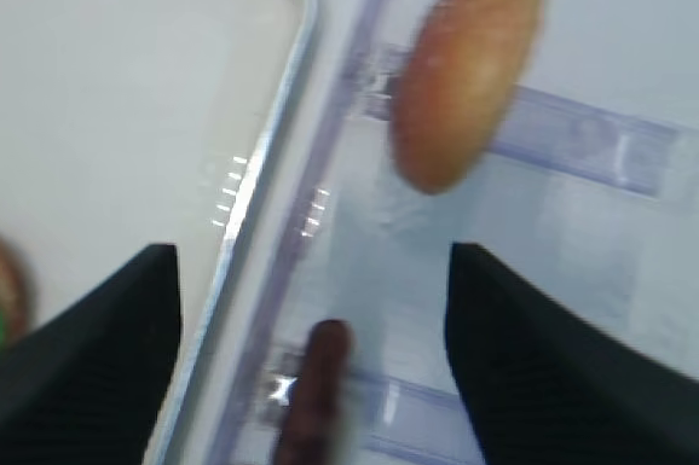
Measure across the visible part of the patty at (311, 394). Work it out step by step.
Real size ≈ 2.3 cm
Edges: (290, 391), (341, 400)
Size in the image = √((341 - 290)² + (400 - 391)²) = 52 px
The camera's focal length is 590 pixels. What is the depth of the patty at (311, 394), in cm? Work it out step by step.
Depth = focal length × real size / size in the image = 590 × 2.3 / 52 = 26.1 cm
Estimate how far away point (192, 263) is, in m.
0.27
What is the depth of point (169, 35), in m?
0.27
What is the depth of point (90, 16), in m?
0.27
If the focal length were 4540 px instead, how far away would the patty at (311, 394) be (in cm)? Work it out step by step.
Depth = focal length × real size / size in the image = 4540 × 2.3 / 52 = 200.8 cm
